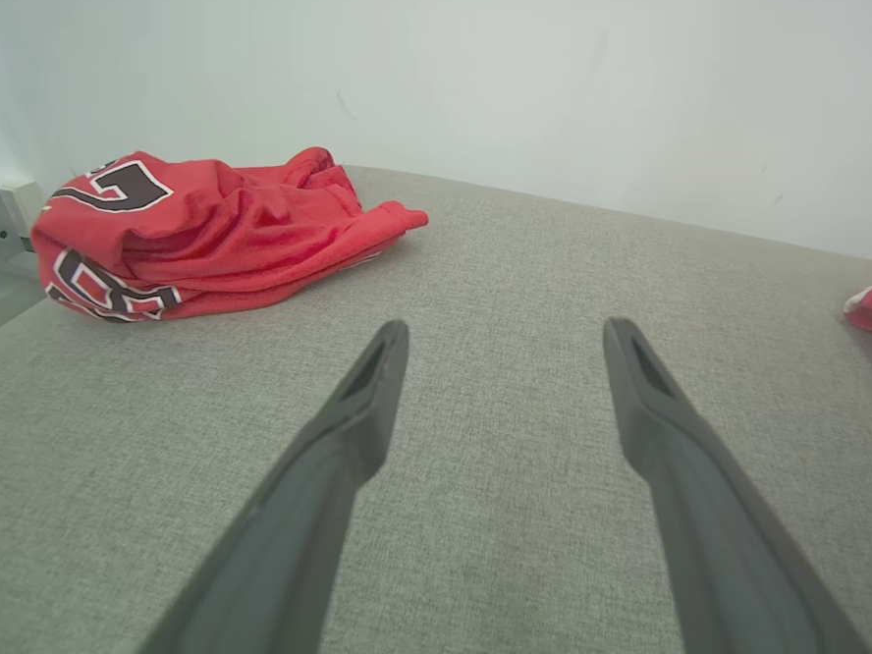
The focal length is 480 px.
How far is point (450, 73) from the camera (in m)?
0.587
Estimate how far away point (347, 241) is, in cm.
29.0
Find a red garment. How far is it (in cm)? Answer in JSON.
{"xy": [170, 240], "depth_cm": 24.1}
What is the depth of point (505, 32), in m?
0.555
